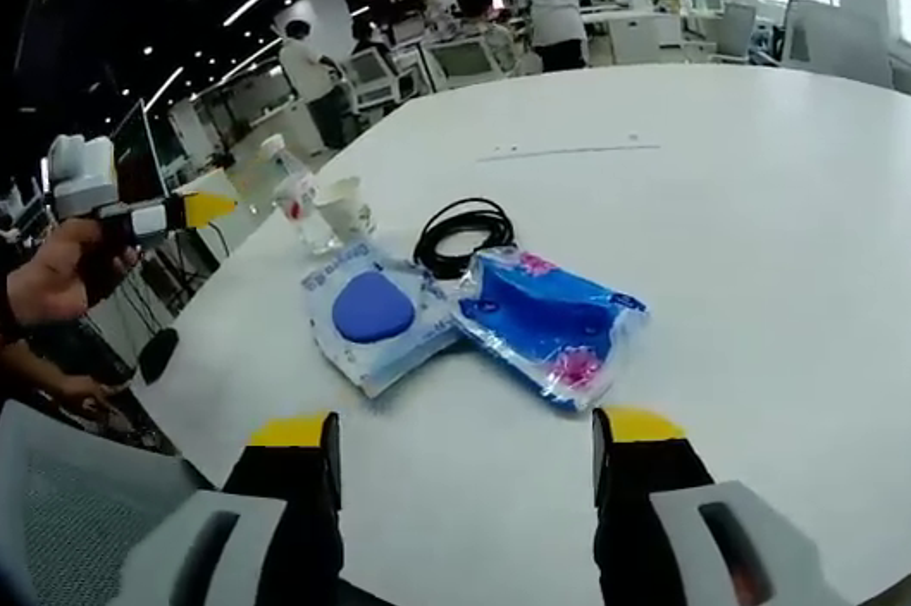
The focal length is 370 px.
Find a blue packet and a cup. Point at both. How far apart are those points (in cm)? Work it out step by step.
Blue packet: pixel (555, 326), depth ≈ 25.3 cm
Cup: pixel (338, 202), depth ≈ 41.3 cm
Gap in the image plane ≈ 24.4 cm
Depth gap = 41.3 − 25.3 = 16.0 cm
Distance = √(gap in the image plane² + depth gap²) = √(24.4² + 16.0²) = 29.2 cm
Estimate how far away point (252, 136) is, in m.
4.707
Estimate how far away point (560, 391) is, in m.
0.222
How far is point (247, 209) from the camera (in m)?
1.940
